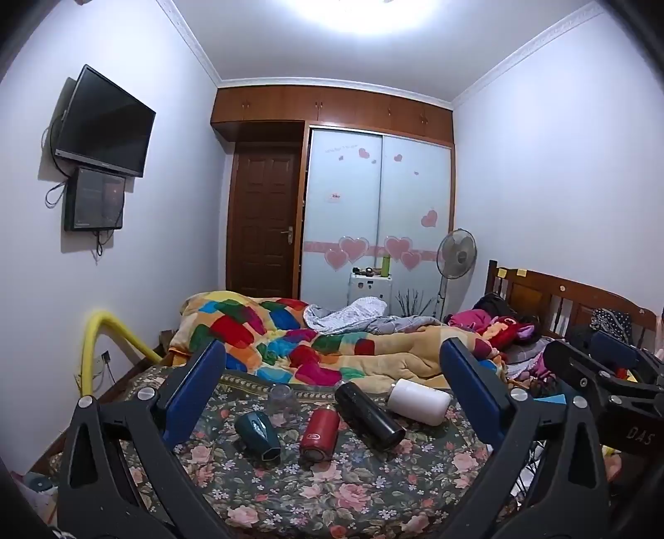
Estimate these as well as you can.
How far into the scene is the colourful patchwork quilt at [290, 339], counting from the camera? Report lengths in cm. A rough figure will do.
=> About 103 cm.
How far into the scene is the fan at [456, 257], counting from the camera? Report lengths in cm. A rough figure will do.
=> About 188 cm.
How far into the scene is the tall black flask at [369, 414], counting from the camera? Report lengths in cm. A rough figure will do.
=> About 44 cm.
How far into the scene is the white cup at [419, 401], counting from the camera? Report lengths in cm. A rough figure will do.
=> About 46 cm.
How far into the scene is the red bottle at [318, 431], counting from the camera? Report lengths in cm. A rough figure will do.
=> About 39 cm.
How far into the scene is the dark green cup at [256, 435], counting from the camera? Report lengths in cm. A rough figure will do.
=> About 36 cm.
